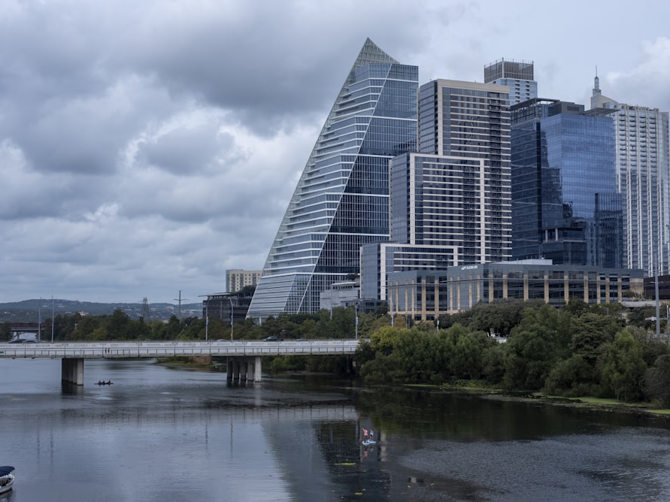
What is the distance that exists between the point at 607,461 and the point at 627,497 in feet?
45.5

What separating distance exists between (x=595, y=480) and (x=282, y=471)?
85.5 feet

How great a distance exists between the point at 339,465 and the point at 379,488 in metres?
10.3

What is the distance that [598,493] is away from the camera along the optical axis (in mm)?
67237

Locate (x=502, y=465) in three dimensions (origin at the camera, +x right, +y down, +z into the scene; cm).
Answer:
(1478, 1894, 7787)

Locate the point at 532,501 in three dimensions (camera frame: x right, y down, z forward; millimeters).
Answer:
(14428, 18381, 64686)

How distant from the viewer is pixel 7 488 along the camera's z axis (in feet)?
226

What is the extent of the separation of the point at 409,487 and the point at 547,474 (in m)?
13.4

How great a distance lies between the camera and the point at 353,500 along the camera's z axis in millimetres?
64233

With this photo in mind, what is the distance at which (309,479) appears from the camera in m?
72.2

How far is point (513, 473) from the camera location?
244 feet

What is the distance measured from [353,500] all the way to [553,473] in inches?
784

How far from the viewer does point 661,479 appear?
236ft

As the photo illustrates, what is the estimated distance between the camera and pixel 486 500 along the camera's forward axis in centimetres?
6448

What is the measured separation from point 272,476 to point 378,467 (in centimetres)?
941

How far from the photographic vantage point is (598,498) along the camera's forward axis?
6556cm

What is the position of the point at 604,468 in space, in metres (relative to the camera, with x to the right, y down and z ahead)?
(23.39, 18.88, 76.44)

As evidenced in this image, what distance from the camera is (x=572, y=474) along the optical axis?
74.2 meters
